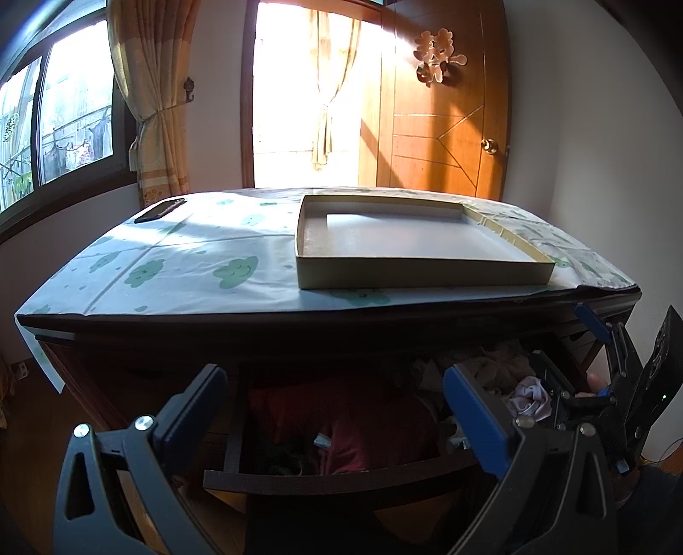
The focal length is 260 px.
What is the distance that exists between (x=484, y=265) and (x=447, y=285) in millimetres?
40

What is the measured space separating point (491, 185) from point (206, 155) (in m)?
1.152

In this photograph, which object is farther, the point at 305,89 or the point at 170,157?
the point at 305,89

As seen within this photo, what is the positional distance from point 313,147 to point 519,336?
109.14 inches

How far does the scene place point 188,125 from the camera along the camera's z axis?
2.528 feet

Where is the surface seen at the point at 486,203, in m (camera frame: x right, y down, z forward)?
(0.433, -0.252, 0.614)

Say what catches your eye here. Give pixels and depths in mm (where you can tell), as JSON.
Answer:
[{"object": "wooden door", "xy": [444, 124], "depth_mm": 875}, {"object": "dark wooden drawer", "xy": [333, 480]}, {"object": "dark red garment", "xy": [342, 419]}, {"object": "black remote", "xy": [160, 210], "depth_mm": 436}, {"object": "shallow open cardboard box", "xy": [410, 243], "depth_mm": 295}]

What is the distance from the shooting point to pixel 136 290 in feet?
0.624

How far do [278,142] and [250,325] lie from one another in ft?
8.639

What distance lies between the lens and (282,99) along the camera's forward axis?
6.702ft

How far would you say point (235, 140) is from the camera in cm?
91.6

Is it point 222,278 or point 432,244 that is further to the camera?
point 432,244

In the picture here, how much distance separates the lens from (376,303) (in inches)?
7.26

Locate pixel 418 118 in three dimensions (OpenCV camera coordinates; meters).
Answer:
(0.398, -0.811, 0.967)

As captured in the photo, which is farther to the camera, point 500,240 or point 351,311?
point 500,240

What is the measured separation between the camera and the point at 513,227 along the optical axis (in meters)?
0.416

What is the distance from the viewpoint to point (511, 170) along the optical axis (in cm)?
76.3

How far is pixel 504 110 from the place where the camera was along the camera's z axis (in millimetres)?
628
